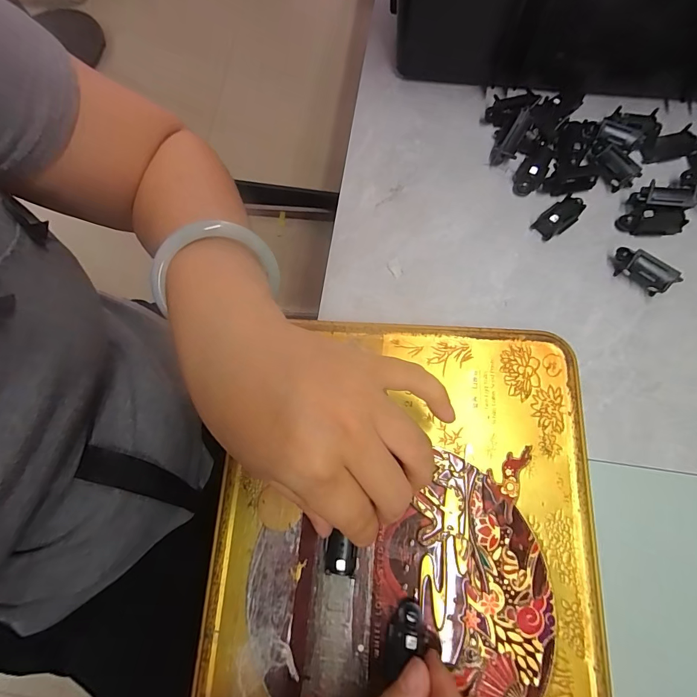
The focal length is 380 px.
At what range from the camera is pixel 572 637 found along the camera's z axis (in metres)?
0.184

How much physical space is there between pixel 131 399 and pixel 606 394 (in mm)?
348

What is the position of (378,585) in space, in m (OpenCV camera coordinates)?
(0.015, 0.118, 0.193)

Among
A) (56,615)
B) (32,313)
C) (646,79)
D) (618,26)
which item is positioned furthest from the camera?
(56,615)

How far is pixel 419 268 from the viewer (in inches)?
9.84

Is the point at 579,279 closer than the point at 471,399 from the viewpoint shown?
No

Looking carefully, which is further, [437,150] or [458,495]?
[437,150]

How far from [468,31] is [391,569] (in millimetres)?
326

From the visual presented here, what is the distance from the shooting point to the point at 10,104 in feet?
0.552

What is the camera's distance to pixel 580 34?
23.1cm

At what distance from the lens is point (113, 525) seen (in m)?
0.305

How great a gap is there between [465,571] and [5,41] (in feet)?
1.067

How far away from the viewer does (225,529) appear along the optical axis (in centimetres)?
20.3

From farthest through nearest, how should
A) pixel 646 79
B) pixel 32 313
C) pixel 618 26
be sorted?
pixel 646 79 > pixel 618 26 > pixel 32 313

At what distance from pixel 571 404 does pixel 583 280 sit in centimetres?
8.6

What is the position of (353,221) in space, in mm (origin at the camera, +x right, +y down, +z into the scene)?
(3, -88, 260)

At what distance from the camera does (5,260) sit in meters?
0.181

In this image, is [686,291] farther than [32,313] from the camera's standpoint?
Yes

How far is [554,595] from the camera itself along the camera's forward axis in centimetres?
18.9

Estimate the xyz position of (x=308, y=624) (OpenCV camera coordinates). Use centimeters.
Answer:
(-2.0, 13.5, 19.1)

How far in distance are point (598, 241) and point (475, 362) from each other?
12.3 cm

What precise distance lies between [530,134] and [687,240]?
12.1cm

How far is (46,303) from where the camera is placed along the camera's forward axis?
202mm
